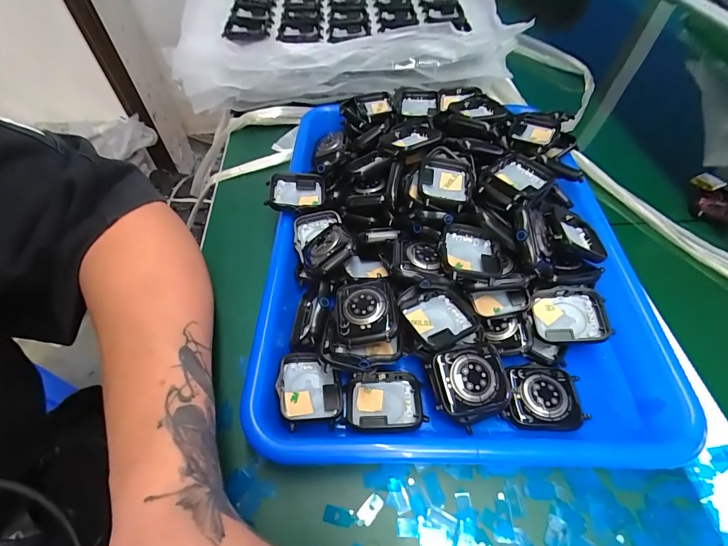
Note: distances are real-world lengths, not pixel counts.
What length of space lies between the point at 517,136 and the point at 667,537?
0.283 m

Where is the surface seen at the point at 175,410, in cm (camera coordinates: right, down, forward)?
(-8.2, 6.0, 16.0)

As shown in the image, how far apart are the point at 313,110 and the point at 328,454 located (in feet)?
1.118

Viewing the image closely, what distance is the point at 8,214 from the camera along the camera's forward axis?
20.5cm

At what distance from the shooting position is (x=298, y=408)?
21.6cm

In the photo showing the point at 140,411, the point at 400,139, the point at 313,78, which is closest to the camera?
the point at 140,411

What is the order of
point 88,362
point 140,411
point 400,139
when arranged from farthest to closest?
1. point 88,362
2. point 400,139
3. point 140,411

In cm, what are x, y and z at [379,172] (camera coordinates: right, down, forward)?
(1.2, -8.0, 29.0)

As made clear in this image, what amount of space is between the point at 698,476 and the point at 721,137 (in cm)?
79.2

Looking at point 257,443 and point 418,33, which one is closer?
point 257,443

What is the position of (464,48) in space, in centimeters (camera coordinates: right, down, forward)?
(10.0, -22.2, 36.2)

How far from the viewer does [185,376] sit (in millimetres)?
175

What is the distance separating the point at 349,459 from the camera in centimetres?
18.8

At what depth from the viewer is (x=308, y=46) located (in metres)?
0.375

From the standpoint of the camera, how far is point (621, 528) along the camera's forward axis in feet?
0.622

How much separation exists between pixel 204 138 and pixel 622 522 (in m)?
1.698

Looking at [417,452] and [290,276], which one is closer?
[417,452]

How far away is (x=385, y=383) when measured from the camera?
23.0 cm

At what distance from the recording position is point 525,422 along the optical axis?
0.211m

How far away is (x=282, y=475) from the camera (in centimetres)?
21.0

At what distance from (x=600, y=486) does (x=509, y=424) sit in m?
0.055

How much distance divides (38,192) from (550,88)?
0.523 metres

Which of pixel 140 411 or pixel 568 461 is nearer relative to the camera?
pixel 140 411
